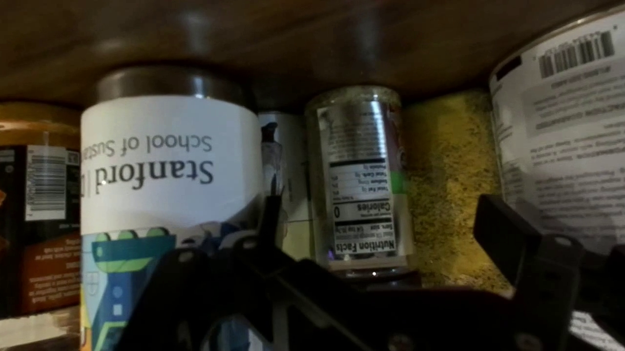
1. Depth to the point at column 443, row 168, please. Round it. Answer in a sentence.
The camera is separated from the point at column 443, row 168 by 20cm.
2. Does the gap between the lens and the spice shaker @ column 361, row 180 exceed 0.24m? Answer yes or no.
No.
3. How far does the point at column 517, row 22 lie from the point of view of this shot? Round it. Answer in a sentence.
In this image, the depth of the point at column 517, row 22 is roughly 14cm.
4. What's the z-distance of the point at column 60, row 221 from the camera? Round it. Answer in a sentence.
Measured from the camera, the point at column 60, row 221 is 17cm away.
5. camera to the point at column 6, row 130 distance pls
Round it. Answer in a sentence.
The camera is separated from the point at column 6, row 130 by 16cm.
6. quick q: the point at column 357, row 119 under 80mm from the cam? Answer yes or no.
No.
